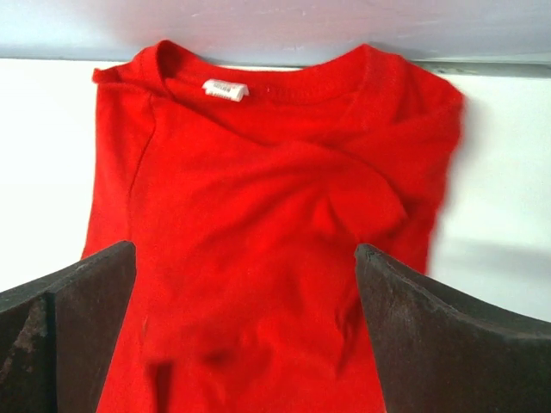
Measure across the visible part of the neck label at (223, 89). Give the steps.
Actual size ≈ 3.3 cm
Edge pixels: (202, 86), (248, 94)
Apparent size = √((248 − 202)² + (94 − 86)²) = 47 px
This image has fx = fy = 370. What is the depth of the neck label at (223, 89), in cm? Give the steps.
Distance = focal length × actual size ÷ apparent size = 370 × 3.3 ÷ 47 = 26.0 cm
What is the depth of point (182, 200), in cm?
26.8
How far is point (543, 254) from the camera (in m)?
0.196
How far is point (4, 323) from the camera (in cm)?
7.3
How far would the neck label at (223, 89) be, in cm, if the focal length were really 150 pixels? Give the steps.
Distance = focal length × actual size ÷ apparent size = 150 × 3.3 ÷ 47 = 10.5 cm
